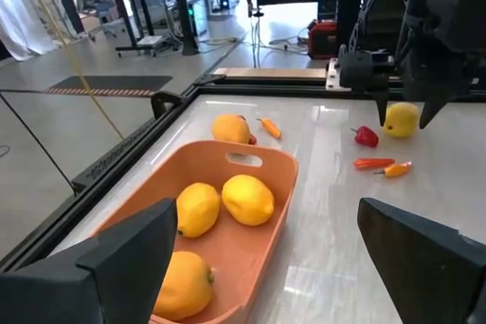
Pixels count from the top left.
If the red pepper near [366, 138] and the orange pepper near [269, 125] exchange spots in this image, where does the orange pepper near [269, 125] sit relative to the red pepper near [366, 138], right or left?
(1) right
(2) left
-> (1) right
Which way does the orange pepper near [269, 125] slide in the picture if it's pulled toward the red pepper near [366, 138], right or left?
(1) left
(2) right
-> (2) right
